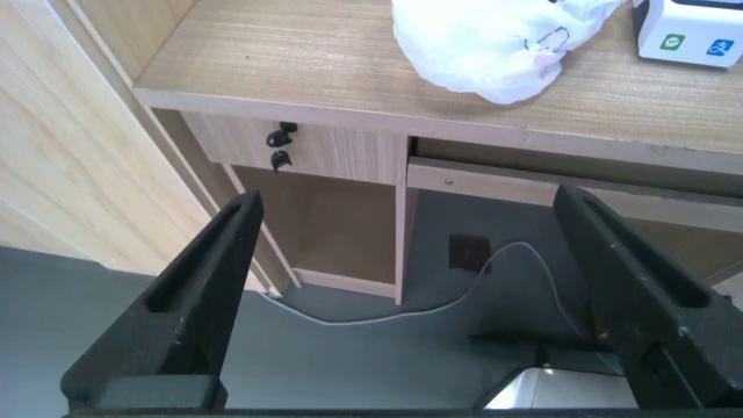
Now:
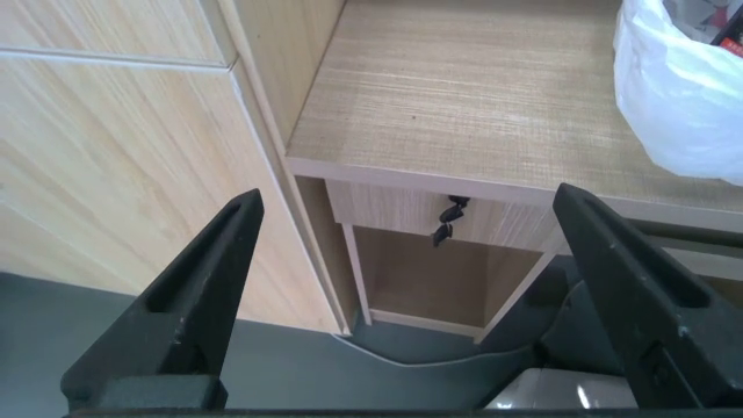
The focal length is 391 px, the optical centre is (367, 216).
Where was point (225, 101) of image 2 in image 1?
[53, 28]
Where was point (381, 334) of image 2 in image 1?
[310, 296]
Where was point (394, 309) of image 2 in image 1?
[314, 268]
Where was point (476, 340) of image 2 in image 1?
[397, 301]
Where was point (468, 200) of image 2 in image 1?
[296, 126]
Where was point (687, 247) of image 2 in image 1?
[492, 171]
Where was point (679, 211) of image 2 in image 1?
[446, 125]
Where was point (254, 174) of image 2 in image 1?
[109, 105]
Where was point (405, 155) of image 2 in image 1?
[230, 84]
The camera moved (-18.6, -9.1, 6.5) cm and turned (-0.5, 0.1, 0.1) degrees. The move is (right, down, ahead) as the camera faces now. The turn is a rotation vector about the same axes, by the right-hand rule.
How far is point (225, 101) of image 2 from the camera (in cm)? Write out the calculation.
Same point in image 1: (53, 28)
Lens distortion: small
Without the rotation = (53, 28) rotated by (0.5, -0.1, -0.1) degrees = (50, 24)
Shift in x = 50 - 225 = -175 px
Pixels from centre = 50 - 367 = -317 px
Depth = (focal length * move right - pixels from centre * move ahead) / shift = (391 * (-18.6) - (-317) * 6.5) / (-175) = (-7272.6 - (-2060.5)) / (-175) = -5212.1 / (-175) = 29.8 cm
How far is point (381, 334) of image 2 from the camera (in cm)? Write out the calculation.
Same point in image 1: (310, 296)
Lens distortion: small
Without the rotation = (310, 296) rotated by (0.5, -0.1, -0.1) degrees = (310, 293)
Shift in x = 310 - 381 = -71 px
Pixels from centre = 310 - 367 = -57 px
Depth = (focal length * move right - pixels from centre * move ahead) / shift = (391 * (-18.6) - (-57) * 6.5) / (-71) = (-7272.6 - (-370.5)) / (-71) = -6902.1 / (-71) = 97.2 cm
